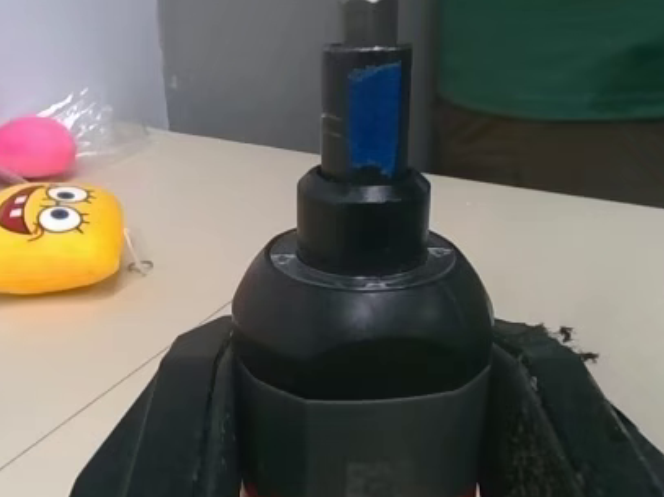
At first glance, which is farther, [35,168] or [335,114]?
[35,168]

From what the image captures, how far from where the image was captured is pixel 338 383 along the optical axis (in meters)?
0.072

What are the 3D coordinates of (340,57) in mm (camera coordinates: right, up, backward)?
(1, 21, -72)

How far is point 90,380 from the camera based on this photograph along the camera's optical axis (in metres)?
0.301

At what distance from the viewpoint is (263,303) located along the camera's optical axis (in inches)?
3.02

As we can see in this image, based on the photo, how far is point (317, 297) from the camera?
0.241 feet

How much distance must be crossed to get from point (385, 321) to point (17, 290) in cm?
34.5

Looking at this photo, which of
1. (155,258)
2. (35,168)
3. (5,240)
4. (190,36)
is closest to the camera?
(5,240)

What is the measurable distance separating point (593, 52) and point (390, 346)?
0.605 meters

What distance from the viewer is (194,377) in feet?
0.242

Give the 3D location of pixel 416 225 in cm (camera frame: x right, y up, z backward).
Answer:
(1.0, 0.3, -7.7)

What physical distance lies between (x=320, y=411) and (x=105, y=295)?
335 millimetres

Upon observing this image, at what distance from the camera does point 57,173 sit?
55.5 cm

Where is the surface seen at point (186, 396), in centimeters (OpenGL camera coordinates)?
(-1.6, -1.7, -7.0)

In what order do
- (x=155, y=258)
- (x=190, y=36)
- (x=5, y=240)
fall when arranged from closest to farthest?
(x=5, y=240), (x=155, y=258), (x=190, y=36)

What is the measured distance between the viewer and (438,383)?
0.241 ft

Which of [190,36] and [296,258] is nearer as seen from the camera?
[296,258]

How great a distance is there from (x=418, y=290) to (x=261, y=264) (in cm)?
2.0

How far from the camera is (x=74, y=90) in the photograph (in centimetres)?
70.8

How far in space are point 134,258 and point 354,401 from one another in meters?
0.380

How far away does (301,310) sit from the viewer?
7.4cm

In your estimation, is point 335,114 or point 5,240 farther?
point 5,240
